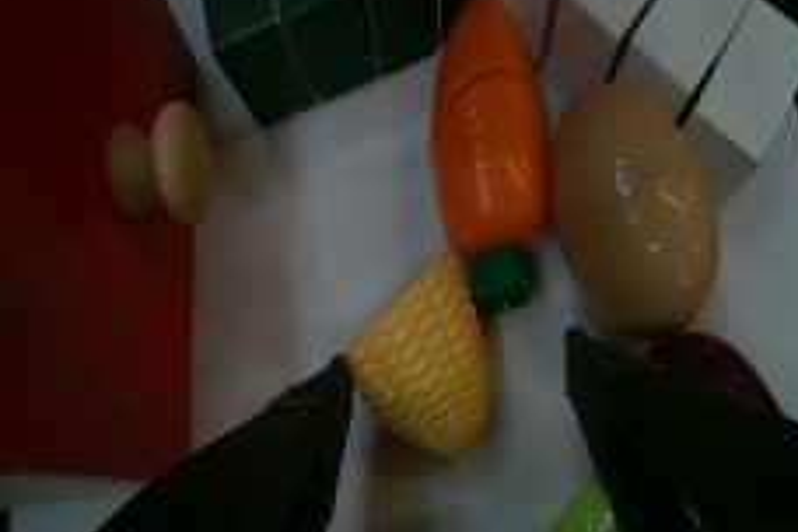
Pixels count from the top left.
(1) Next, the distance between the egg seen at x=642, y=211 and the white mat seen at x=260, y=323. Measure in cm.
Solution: 11.6 cm
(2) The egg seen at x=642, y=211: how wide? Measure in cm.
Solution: 3.7 cm
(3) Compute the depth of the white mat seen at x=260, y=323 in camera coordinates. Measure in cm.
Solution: 17.3 cm
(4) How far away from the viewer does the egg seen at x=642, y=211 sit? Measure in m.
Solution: 0.135 m
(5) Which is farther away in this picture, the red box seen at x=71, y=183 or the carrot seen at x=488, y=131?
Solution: the carrot
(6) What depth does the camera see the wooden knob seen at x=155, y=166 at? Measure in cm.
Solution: 12.5 cm
